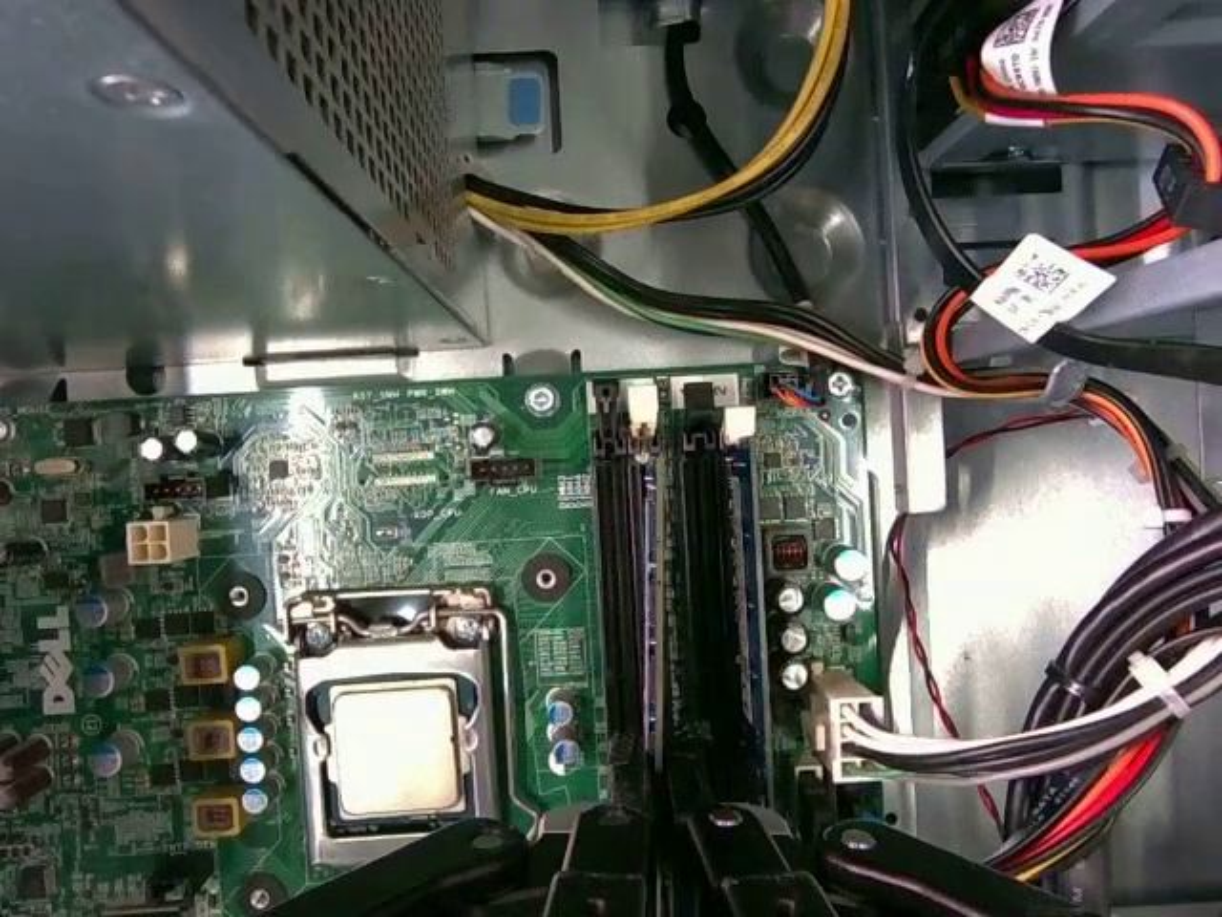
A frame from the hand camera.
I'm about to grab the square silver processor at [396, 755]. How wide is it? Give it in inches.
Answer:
1.2 inches.
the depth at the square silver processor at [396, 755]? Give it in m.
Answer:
0.180 metres.
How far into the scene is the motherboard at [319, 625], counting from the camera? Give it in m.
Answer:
0.183 metres.
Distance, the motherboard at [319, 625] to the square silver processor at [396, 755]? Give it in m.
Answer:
0.036 metres.
